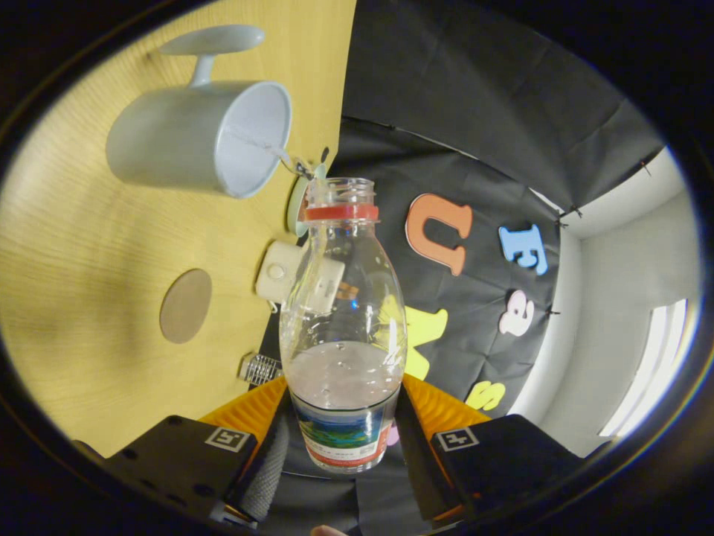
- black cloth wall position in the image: <455, 112>
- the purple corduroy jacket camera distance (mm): Not found.
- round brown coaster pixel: <186, 305>
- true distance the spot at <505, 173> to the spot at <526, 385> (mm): 1471
